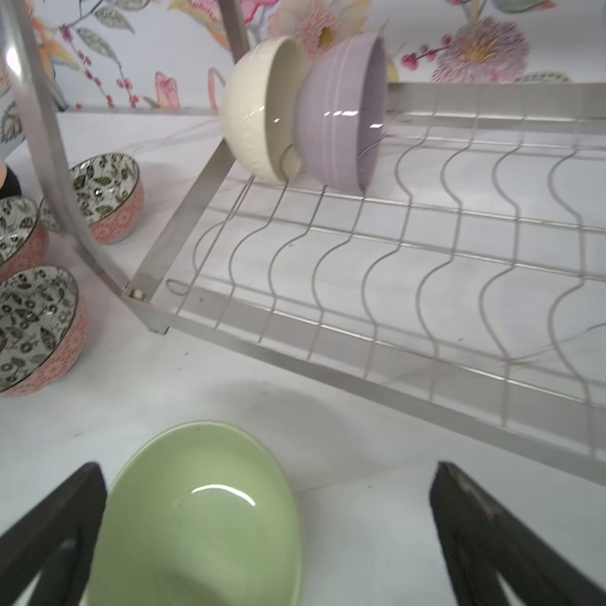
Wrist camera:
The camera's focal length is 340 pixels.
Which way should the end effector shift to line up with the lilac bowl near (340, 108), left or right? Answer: Right, no doubt.
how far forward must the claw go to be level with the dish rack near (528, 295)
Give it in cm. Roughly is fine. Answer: 16 centimetres.
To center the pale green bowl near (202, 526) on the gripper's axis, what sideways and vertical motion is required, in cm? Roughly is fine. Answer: It's 4 centimetres left and 15 centimetres down.
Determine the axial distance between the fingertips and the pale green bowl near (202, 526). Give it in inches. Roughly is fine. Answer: Around 3 inches to go.
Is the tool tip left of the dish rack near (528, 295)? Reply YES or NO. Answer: YES.
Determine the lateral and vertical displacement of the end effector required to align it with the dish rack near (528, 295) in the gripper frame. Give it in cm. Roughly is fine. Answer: Go 20 centimetres right and 3 centimetres down.
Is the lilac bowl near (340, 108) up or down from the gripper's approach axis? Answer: It's up in the gripper's frame.
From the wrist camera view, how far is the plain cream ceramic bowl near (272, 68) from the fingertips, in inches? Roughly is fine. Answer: 11 inches in a straight line.
